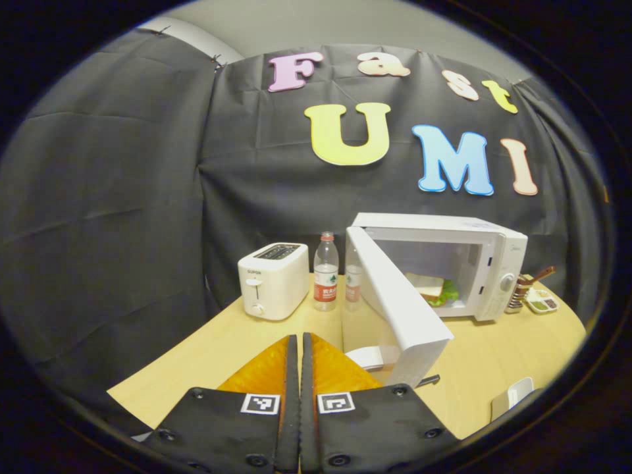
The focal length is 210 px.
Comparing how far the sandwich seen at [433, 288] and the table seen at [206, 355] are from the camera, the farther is the sandwich.
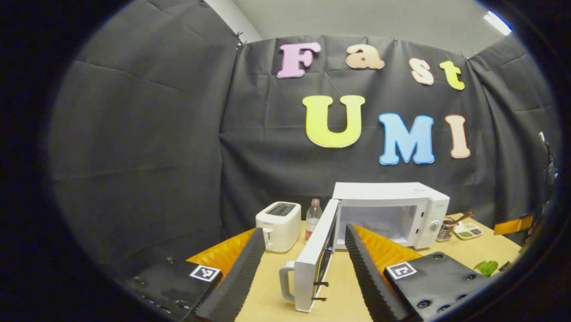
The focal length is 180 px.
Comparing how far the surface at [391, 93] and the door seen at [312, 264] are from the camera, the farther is the surface at [391, 93].
